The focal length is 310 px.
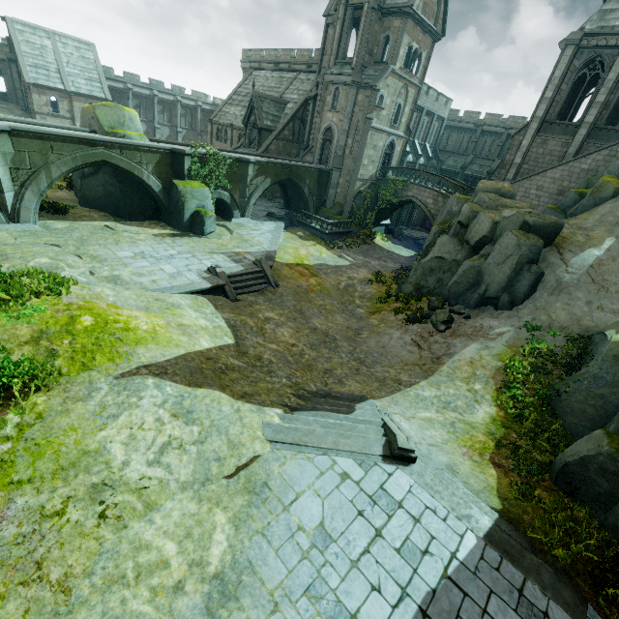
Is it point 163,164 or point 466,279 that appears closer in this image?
point 466,279

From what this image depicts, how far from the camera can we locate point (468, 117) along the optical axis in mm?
44094

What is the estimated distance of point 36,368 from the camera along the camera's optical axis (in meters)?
7.56

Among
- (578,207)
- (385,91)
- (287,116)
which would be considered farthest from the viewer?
(287,116)

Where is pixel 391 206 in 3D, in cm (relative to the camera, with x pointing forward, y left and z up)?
(3397, -897, 1131)

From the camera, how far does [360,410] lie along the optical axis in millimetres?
10531

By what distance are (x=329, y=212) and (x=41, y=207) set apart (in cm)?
2279

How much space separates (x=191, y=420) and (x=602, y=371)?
13075mm

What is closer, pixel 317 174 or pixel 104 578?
pixel 104 578

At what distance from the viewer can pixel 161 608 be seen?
5.16 meters

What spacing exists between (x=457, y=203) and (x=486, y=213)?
28.4ft

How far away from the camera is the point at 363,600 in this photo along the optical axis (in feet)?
19.0

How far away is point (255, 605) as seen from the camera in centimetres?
541

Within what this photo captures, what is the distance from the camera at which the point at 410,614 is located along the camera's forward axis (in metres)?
5.72

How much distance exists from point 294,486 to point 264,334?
25.4ft

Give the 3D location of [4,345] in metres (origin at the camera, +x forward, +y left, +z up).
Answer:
(8.03, 7.92, -0.94)

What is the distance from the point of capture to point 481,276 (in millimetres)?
16562

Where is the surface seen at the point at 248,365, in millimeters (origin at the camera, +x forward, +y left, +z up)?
(11680, 2318, -2099)

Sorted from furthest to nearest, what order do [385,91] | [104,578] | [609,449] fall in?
1. [385,91]
2. [609,449]
3. [104,578]

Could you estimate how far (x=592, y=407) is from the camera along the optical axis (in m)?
10.2

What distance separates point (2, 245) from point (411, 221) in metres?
43.6

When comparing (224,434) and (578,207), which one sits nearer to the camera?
(224,434)

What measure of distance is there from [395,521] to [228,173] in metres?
24.0
